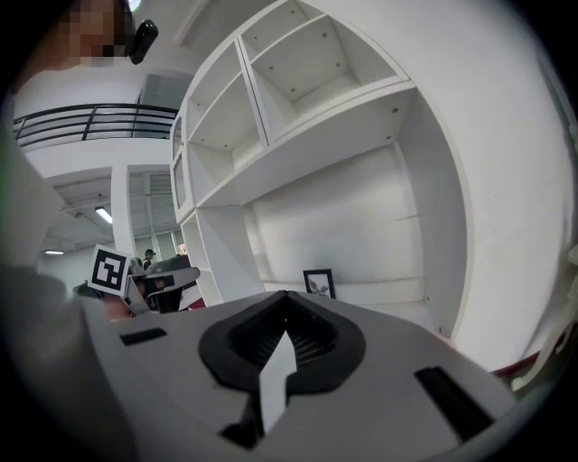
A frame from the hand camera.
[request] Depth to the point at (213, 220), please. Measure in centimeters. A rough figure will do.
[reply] 52 centimeters
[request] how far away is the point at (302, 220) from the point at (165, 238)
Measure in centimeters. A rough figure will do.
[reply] 631 centimeters
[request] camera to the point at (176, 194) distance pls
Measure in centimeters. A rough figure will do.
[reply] 59 centimeters
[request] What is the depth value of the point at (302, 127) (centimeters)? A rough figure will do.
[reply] 21 centimeters
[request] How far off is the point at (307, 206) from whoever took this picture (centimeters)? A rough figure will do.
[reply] 55 centimeters
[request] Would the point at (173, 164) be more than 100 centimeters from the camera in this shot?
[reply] nope
